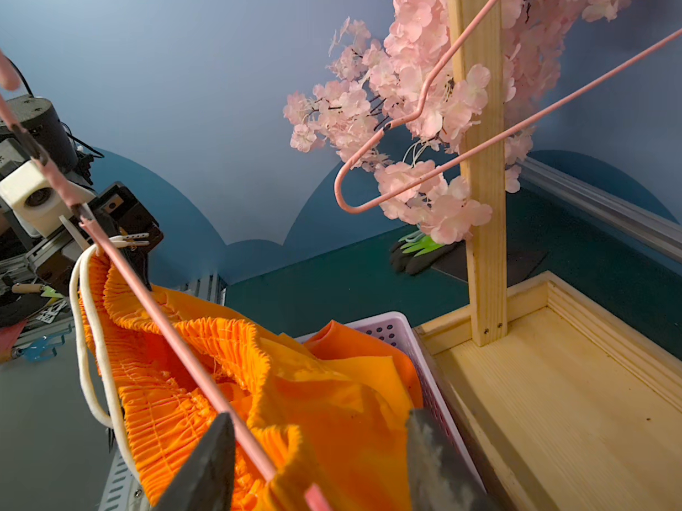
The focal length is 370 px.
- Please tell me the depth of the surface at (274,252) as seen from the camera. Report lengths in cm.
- Approximately 87.9 centimetres.
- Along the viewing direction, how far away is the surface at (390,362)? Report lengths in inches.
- 16.1 inches, roughly.
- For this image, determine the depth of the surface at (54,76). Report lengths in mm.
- It's roughly 611 millimetres from the lens.
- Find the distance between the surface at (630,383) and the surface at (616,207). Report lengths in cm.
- My estimate is 27.3 centimetres.
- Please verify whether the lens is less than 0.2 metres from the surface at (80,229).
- no
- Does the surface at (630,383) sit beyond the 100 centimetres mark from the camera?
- no
